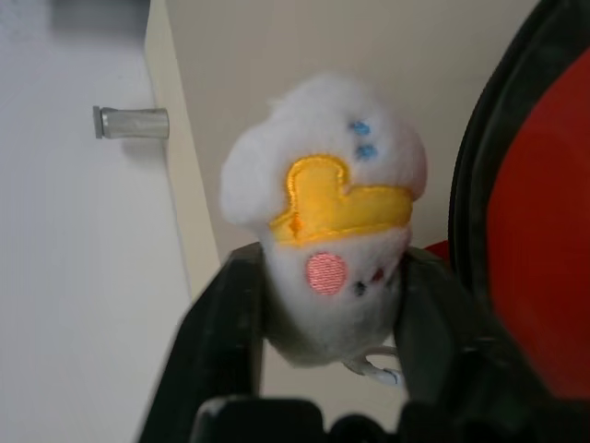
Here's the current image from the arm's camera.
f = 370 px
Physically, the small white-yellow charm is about 6.6 centimetres in length.
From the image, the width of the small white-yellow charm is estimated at 4.3 centimetres.
